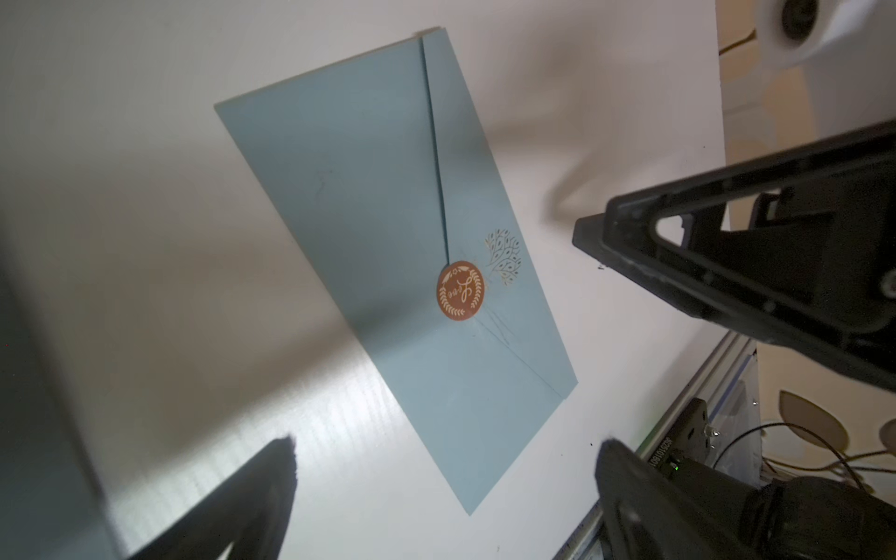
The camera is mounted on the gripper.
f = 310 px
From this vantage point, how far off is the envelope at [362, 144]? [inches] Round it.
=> 5 in
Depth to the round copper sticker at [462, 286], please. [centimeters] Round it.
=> 17 cm
